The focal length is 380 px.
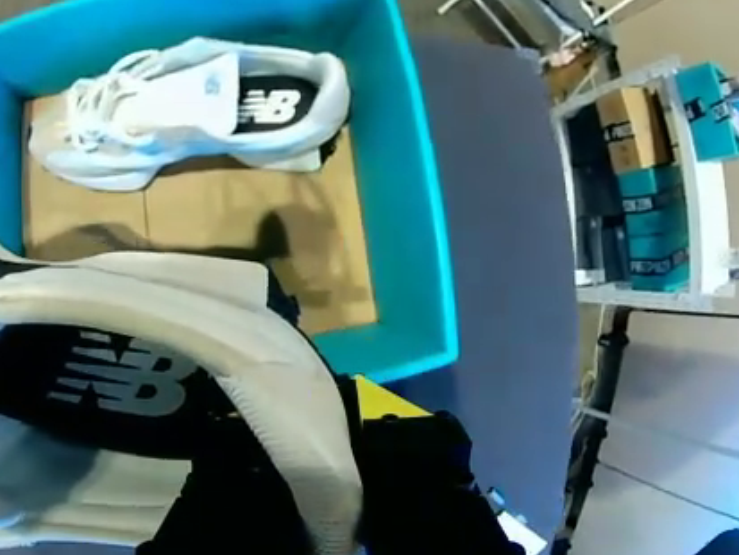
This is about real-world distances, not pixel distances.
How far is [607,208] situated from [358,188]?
4.136 feet

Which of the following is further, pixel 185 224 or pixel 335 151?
pixel 335 151

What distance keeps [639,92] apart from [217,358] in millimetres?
1467

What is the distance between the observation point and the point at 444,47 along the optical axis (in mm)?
409

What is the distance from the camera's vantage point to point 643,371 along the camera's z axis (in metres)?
1.454

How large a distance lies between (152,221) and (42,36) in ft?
0.664

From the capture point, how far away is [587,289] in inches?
51.34

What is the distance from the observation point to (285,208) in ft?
1.139

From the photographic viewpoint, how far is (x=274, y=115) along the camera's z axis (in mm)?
296

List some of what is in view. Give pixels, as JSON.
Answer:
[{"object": "sneaker", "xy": [56, 355]}]

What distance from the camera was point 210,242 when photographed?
0.325m

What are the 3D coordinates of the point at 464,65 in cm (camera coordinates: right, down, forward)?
(12.8, -26.7, 41.9)

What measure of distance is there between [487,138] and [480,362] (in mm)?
274

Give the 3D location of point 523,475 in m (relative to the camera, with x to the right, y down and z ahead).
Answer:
(0.239, 0.305, 0.486)

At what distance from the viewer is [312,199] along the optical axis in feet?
1.167

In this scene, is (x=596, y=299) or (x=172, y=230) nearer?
(x=172, y=230)

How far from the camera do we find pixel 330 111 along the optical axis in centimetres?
25.1

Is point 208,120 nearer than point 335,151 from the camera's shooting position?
Yes
